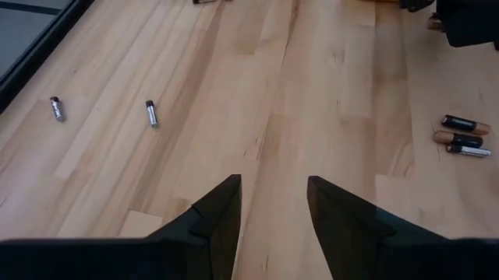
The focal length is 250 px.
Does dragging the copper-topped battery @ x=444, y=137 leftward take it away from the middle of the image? No.
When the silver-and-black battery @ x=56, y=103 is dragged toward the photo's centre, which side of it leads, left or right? Right.
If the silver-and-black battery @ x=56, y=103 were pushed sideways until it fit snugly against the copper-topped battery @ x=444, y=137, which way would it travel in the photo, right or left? Right.
